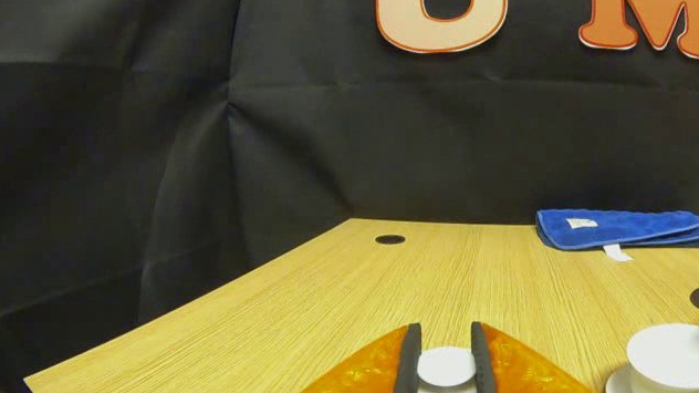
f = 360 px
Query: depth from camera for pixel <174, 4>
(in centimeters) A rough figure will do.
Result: Somewhere near 52 cm.
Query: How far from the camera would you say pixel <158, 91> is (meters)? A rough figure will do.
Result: Around 0.55 m.
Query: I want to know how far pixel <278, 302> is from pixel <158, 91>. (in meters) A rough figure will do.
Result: Just about 0.46 m.
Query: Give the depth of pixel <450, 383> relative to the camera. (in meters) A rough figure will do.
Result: 0.10 m, roughly.
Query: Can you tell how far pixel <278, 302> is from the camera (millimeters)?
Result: About 408 mm.
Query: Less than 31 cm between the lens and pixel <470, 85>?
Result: nope
